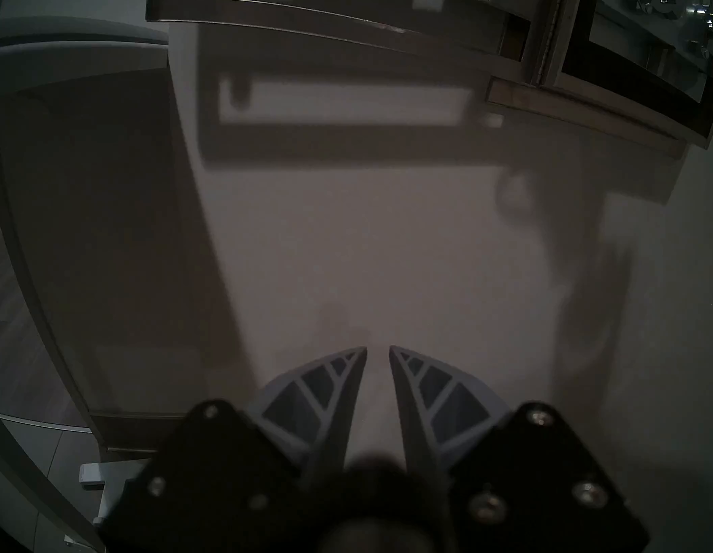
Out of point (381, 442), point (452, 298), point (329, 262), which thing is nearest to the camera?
point (329, 262)

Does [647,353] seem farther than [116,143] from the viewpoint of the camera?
Yes

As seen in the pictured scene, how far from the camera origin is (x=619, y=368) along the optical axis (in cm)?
63.8

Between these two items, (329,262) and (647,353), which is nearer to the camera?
(329,262)

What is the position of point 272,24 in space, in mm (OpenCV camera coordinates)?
(-55, -159, 188)

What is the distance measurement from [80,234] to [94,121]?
24.4 cm

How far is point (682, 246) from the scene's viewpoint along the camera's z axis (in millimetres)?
470

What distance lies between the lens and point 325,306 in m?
0.400

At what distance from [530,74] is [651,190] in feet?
1.004

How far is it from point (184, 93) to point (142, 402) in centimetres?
82.6

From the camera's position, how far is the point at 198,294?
36.0cm

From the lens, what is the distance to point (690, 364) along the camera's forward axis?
52.3cm

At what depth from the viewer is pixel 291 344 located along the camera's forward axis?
0.424m

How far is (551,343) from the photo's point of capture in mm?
527

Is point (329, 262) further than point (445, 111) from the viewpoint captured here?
Yes

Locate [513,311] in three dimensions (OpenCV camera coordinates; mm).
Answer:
(229, 52, 464)

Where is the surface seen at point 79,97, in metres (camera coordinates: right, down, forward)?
(-0.347, -0.217, 0.340)

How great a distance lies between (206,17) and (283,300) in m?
0.281

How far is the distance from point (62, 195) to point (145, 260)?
0.587 feet

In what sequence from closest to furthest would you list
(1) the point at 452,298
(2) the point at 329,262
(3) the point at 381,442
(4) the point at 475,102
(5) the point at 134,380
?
1. (4) the point at 475,102
2. (2) the point at 329,262
3. (1) the point at 452,298
4. (3) the point at 381,442
5. (5) the point at 134,380

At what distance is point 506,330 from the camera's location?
0.487 meters

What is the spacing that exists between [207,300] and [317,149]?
0.208 m

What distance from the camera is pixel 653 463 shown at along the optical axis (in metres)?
0.590
